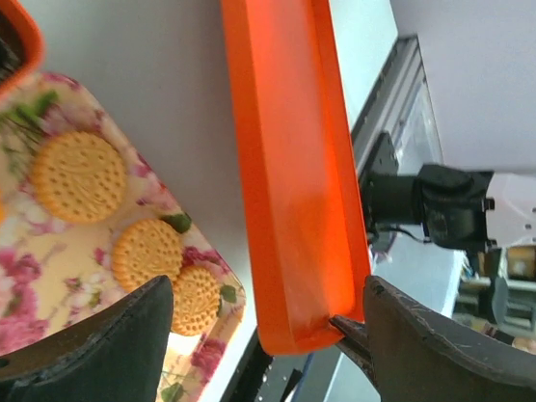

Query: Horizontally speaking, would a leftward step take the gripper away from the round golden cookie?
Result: No.
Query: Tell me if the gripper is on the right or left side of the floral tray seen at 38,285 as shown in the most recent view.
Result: Right.
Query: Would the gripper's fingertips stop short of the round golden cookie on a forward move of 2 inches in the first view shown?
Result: Yes.
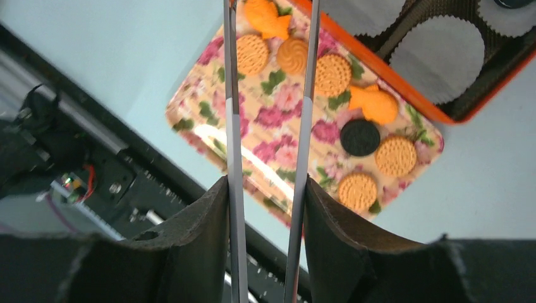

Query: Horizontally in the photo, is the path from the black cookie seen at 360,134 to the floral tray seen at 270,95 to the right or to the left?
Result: Left.
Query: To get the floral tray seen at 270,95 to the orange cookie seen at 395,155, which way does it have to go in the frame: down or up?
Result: Down.
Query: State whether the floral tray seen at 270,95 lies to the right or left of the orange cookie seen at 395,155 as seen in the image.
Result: Left.
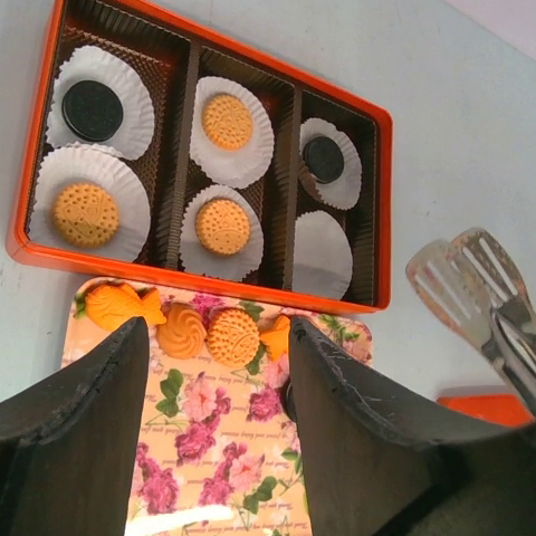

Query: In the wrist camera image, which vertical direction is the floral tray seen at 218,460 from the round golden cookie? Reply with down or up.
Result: Down.
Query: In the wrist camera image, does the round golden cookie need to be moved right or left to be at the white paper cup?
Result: Left.
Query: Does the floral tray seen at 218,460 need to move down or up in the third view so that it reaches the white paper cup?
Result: Up.
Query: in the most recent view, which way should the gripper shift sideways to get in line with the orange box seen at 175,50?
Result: Left.
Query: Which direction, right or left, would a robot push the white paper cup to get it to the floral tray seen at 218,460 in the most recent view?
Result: Right.
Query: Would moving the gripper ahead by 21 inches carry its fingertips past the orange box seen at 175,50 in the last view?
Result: Yes.
